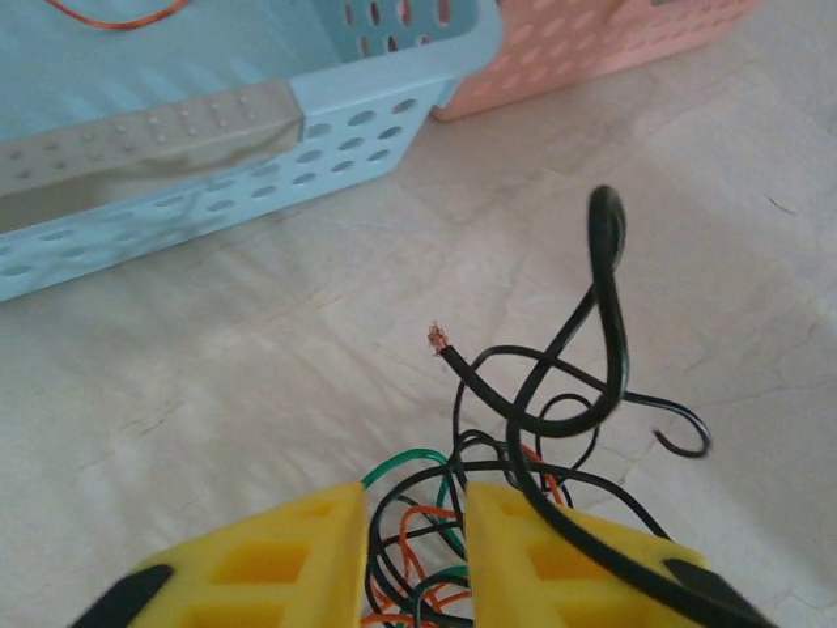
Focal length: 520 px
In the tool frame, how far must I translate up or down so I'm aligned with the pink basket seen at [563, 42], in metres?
0.081 m up

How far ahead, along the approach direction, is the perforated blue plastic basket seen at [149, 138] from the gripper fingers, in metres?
about 0.041 m

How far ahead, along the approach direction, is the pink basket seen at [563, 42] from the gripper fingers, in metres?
about 0.156 m

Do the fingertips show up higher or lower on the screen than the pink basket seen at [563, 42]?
lower

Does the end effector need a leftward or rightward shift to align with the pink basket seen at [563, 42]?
right

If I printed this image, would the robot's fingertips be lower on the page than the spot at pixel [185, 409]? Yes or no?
yes

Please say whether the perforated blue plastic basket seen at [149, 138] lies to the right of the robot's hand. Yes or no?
no

